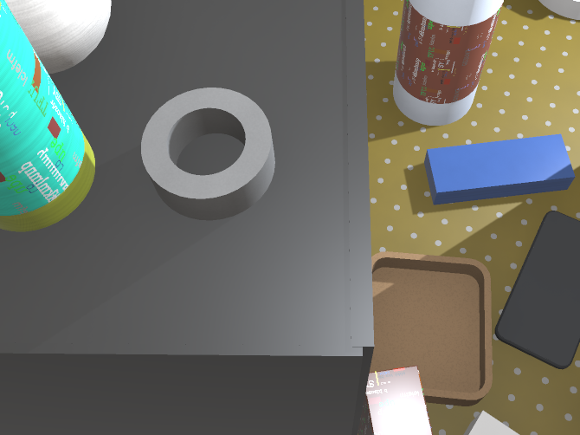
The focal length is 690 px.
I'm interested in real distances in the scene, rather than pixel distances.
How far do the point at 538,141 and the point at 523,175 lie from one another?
0.044 metres

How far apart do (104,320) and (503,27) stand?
0.663m

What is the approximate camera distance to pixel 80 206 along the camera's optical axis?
0.943 ft

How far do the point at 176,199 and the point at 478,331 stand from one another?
17.07 inches

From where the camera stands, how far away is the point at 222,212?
0.276 metres

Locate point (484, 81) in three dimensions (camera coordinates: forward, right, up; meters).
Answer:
(0.754, 0.215, 0.150)

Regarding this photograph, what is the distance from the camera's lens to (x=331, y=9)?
0.327 metres

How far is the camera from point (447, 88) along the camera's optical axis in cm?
67.4

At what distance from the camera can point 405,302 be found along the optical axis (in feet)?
2.115

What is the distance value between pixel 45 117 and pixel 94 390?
13.6 cm

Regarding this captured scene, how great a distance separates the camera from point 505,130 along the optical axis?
28.55 inches

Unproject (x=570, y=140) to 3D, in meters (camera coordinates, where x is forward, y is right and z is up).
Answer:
(0.715, 0.295, 0.080)

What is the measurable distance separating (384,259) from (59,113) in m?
0.433

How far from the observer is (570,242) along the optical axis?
2.154 ft

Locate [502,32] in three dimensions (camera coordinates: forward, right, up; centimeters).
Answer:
(78.3, 24.5, 21.3)

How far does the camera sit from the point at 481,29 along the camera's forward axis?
1.986ft

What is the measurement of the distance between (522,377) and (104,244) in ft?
1.493

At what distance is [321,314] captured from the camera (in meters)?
0.261
